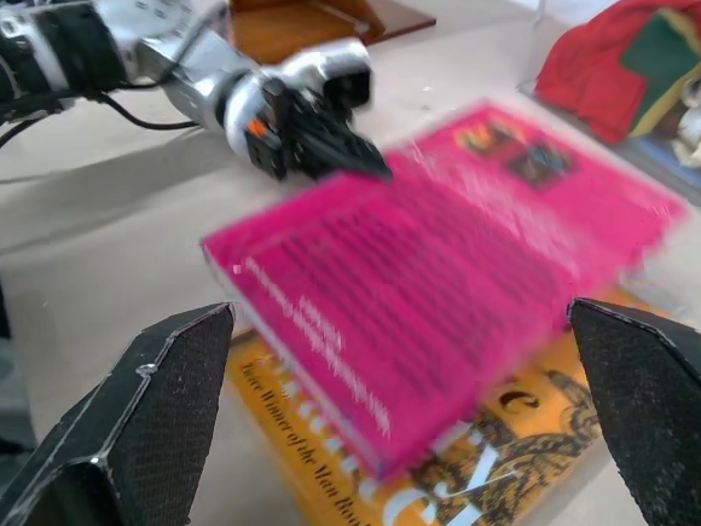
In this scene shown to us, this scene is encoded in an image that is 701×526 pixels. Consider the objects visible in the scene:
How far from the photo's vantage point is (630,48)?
1.433 feet

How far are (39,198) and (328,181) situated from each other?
9.42 inches

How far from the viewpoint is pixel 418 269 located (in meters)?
0.240

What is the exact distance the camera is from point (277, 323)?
216 millimetres

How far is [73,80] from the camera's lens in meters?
0.316

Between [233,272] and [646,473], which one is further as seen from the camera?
[233,272]

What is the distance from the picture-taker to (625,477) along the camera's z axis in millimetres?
82

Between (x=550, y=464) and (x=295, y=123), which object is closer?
(x=550, y=464)

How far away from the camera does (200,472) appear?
0.275ft

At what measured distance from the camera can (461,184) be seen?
285 millimetres

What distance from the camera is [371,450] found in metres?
0.179

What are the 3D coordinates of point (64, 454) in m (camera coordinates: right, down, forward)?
(-0.035, 0.023, 0.057)

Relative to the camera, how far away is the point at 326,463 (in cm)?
22.9

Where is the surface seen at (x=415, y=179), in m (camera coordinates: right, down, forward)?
(0.039, -0.050, 0.286)

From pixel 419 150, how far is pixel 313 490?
0.675ft

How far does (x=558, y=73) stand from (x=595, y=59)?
38 mm

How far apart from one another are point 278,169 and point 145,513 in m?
0.288

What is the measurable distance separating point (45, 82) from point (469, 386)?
1.043ft

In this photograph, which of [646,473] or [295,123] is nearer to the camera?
[646,473]

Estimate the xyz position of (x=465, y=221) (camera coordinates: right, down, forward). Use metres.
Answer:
(0.064, -0.023, 0.264)

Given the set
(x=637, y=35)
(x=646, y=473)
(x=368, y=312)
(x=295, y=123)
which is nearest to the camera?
(x=646, y=473)

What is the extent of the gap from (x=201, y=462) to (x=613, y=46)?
0.524 metres

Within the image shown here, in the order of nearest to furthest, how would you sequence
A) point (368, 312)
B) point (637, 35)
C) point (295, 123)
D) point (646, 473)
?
1. point (646, 473)
2. point (368, 312)
3. point (295, 123)
4. point (637, 35)
